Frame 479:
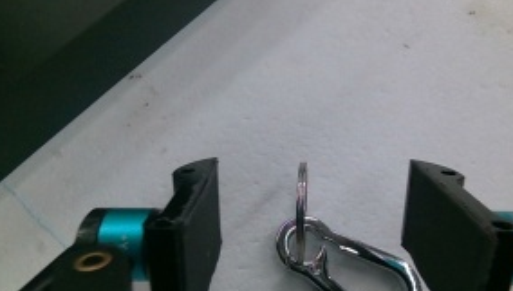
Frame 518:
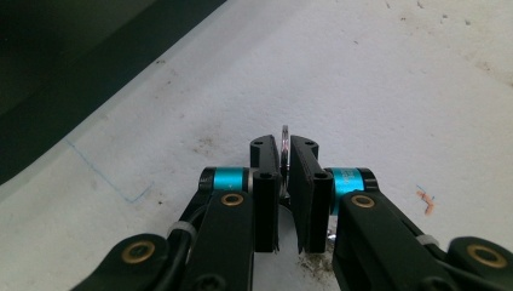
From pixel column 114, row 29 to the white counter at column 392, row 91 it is 140 mm.
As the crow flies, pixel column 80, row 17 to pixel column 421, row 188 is 204 mm.
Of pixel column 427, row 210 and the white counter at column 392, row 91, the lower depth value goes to pixel column 427, row 210.
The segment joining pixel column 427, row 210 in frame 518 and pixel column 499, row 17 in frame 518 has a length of 138 mm.
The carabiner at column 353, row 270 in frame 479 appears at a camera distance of 124 mm.
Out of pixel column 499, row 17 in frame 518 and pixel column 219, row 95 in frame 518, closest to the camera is pixel column 219, row 95 in frame 518.
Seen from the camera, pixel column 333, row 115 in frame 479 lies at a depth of 150 mm.
